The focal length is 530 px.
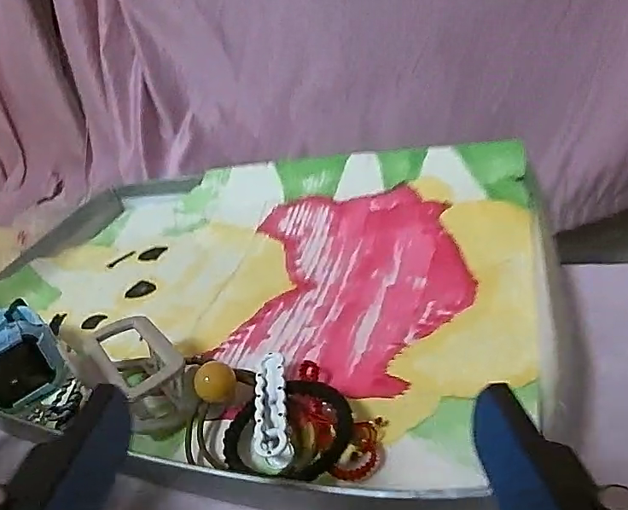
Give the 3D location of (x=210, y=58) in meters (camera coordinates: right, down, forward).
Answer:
(-0.198, -0.380, 0.952)

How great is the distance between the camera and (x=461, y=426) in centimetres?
19.0

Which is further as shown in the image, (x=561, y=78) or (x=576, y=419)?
(x=561, y=78)

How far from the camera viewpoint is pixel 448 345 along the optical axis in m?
0.23

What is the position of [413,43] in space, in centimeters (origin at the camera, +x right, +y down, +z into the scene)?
(18.2, -38.3, 88.5)

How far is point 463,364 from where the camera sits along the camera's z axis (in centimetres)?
22.1

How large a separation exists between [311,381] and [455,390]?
0.199ft

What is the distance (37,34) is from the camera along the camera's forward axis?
1.20 m

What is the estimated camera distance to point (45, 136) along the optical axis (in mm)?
1471

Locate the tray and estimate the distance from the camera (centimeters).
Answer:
(379, 501), 14.1 centimeters

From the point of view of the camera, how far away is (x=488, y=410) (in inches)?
3.95

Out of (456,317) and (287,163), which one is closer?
(456,317)

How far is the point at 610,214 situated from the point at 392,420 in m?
0.90

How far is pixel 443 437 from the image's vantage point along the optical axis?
188mm

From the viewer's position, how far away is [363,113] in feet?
3.14

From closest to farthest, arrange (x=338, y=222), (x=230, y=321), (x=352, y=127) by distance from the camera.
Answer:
(x=230, y=321), (x=338, y=222), (x=352, y=127)

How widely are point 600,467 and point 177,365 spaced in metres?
0.17

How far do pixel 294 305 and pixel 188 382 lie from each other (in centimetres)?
8.6
